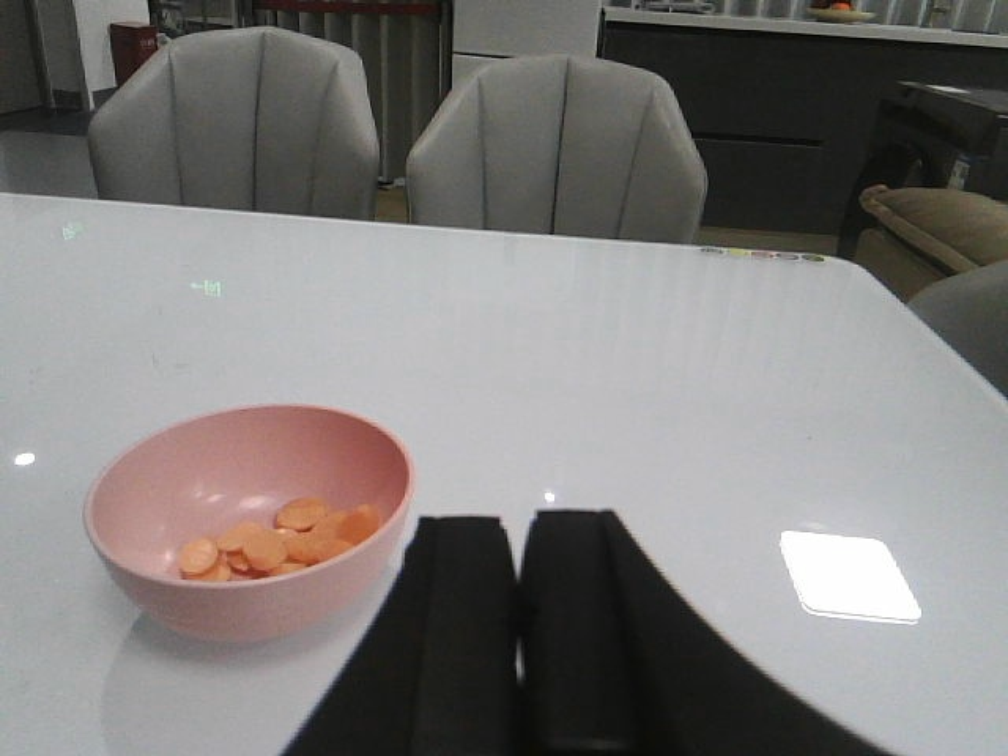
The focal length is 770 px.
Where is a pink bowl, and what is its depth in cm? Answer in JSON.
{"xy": [218, 471], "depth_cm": 37.8}
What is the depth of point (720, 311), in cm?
71.5
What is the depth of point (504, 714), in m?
0.077
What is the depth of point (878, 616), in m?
0.369
